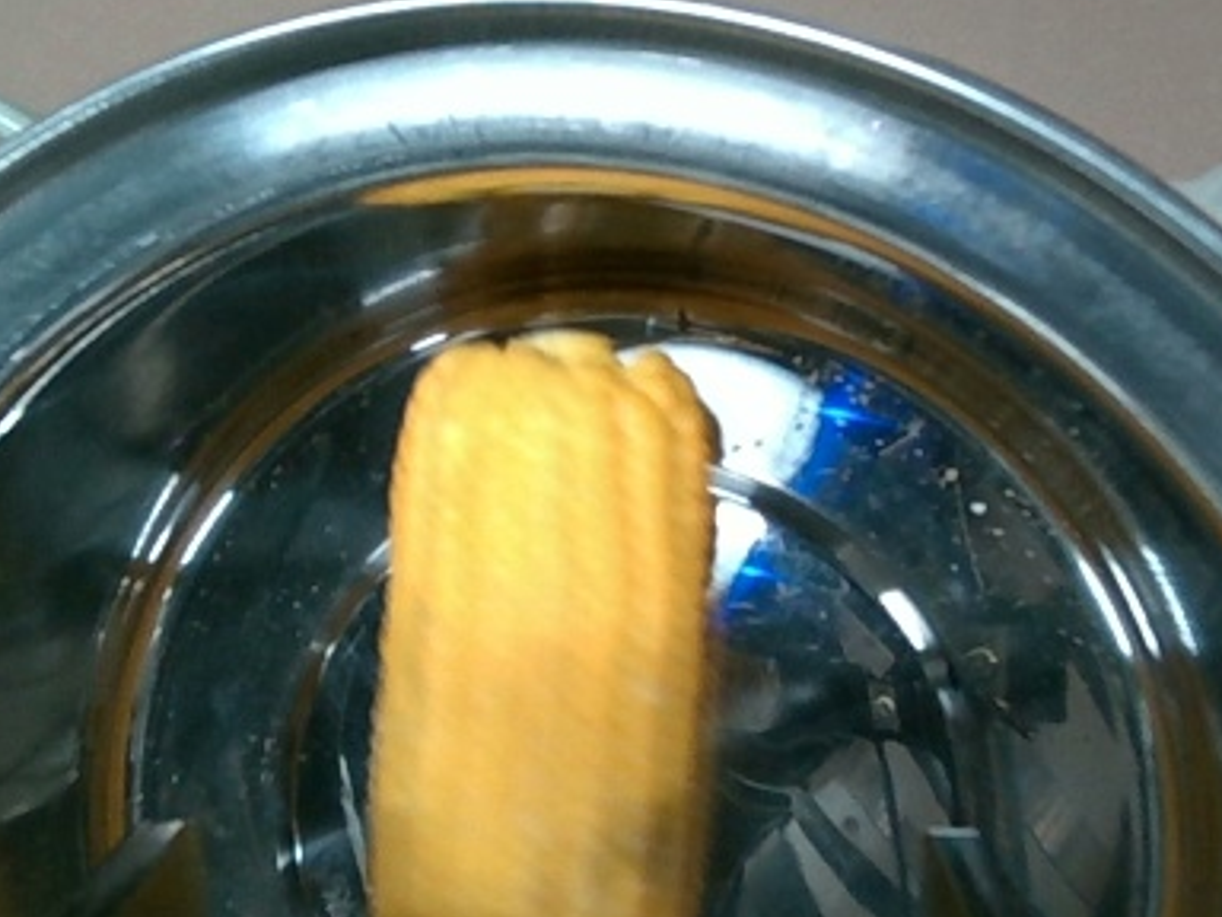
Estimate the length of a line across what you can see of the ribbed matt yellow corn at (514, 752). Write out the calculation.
Real size ~ 4.6 cm
Edge pixels: (373, 747), (710, 760)
Size in the image = sqrt((710 - 373)**2 + (760 - 747)**2) = 337 px
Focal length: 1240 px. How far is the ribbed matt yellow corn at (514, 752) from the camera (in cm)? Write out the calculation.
Distance = focal length * real size / size in the image = 1240 * 4.6 / 337 = 16.9 cm
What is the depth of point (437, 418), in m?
0.167
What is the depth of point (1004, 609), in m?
0.197
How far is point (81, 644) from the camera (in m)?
0.186
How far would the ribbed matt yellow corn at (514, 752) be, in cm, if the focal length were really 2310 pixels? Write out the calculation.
Distance = focal length * real size / size in the image = 2310 * 4.6 / 337 = 31.5 cm
